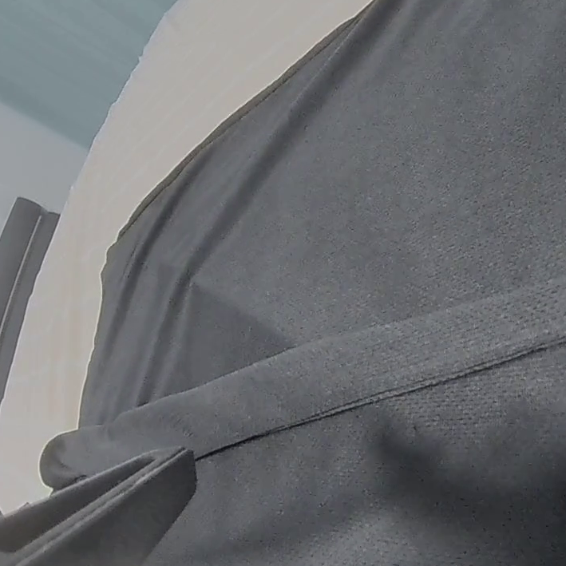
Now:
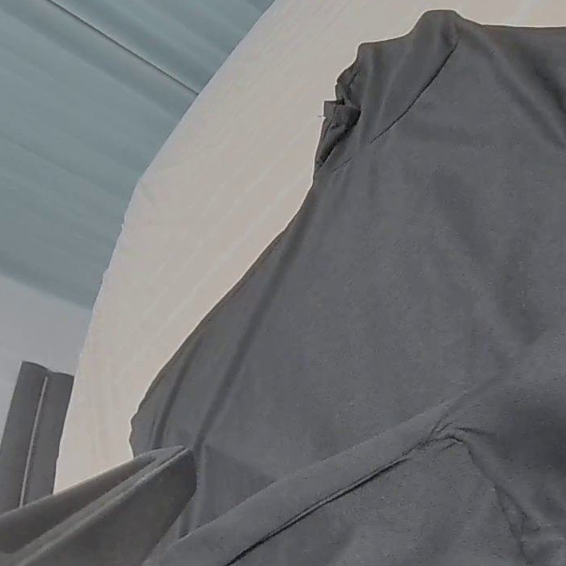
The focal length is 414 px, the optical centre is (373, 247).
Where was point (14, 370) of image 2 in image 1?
[8, 205]
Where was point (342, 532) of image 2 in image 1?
[410, 452]
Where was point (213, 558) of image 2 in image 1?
[178, 443]
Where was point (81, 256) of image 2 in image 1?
[92, 95]
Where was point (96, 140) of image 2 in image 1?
out of view
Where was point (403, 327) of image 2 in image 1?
out of view
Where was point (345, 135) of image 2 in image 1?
out of view
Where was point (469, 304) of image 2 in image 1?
out of view
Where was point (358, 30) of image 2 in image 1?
out of view
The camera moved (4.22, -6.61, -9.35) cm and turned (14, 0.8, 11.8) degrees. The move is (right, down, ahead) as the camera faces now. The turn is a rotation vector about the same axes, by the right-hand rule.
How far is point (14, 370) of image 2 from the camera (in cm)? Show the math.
Match in image 1: (8, 205)
Lens distortion: too large to triangulate
Estimated depth ≈ 175.8 cm
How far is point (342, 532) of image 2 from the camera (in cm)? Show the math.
Match in image 1: (410, 452)
Lens distortion: too large to triangulate
Estimated depth ≈ 19.5 cm
